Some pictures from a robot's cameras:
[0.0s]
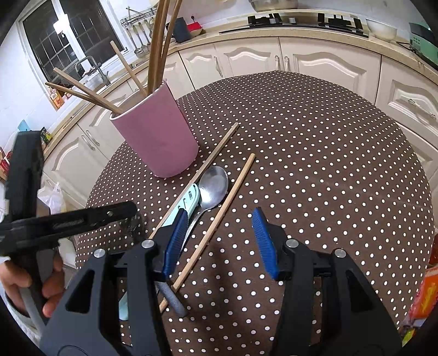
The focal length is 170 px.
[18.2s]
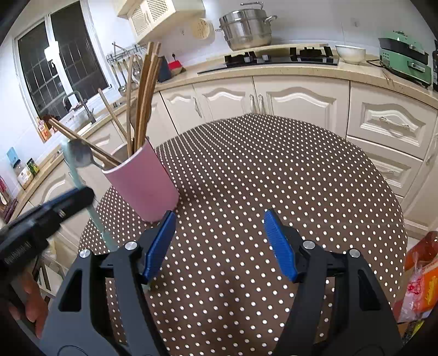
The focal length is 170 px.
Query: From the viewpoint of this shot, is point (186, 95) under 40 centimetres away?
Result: nope
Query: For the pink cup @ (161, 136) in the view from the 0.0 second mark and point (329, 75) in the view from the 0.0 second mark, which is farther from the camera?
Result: point (329, 75) in the view from the 0.0 second mark
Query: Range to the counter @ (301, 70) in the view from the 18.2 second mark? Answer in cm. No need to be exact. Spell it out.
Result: forty-seven centimetres
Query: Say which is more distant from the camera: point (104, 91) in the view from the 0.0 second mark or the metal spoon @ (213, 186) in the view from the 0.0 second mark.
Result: point (104, 91) in the view from the 0.0 second mark
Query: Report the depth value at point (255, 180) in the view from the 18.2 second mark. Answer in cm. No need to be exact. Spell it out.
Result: twenty-five centimetres
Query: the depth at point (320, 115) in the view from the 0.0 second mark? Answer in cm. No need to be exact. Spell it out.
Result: twenty-one centimetres
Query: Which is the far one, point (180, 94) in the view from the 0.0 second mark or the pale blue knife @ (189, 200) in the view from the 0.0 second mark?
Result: point (180, 94) in the view from the 0.0 second mark
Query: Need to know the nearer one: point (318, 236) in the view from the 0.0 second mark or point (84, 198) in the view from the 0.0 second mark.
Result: point (318, 236) in the view from the 0.0 second mark
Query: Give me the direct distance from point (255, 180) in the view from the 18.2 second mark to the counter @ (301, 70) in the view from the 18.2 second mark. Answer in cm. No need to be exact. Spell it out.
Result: forty-eight centimetres
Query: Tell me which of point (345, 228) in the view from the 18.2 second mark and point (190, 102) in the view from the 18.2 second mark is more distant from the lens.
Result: point (190, 102) in the view from the 18.2 second mark
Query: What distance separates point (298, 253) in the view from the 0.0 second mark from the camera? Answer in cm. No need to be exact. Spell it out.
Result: seven centimetres
